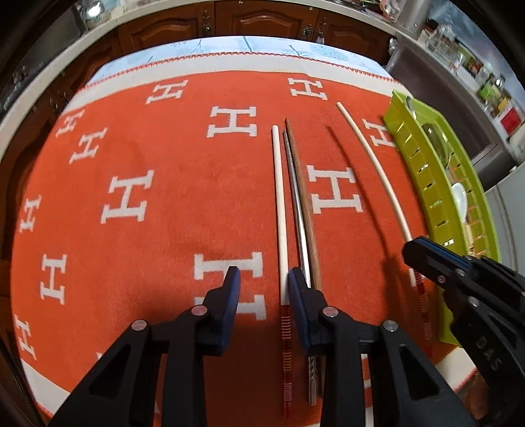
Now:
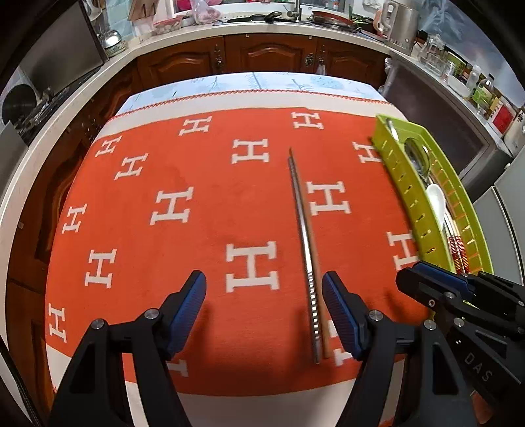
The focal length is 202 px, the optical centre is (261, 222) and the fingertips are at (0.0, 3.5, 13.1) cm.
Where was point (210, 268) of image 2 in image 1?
[172, 288]
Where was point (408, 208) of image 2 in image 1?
[426, 207]
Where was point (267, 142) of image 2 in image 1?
[255, 110]
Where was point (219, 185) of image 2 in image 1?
[188, 167]
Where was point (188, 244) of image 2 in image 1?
[144, 252]
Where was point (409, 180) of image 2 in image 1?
[431, 173]
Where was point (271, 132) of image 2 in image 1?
[262, 98]
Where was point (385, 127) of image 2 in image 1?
[405, 107]
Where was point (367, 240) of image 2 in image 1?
[383, 250]
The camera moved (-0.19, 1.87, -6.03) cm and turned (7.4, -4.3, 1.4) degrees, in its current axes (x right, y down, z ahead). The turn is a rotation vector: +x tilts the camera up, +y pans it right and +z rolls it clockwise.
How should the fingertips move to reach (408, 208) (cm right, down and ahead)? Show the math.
In image 1: (426, 207)
Lens distortion: too large to triangulate
Depth ~ 20.6 cm
Right of the camera ~ 18.6 cm
Down from the camera ~ -1.9 cm
From the fingertips = (right, down, depth) - fingertips = (18.6, -1.9, 20.6) - (0.0, 3.5, 13.1) = (18.6, -5.4, 7.5) cm
Would closing now pinch that exact spot? no
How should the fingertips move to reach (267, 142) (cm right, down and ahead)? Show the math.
In image 1: (255, 110)
Lens distortion: too large to triangulate
Depth ~ 25.9 cm
Right of the camera ~ 0.8 cm
Down from the camera ~ -11.0 cm
From the fingertips = (right, down, depth) - fingertips = (0.8, -11.0, 25.9) - (0.0, 3.5, 13.1) = (0.8, -14.5, 12.8) cm
Would closing now pinch that exact spot? no
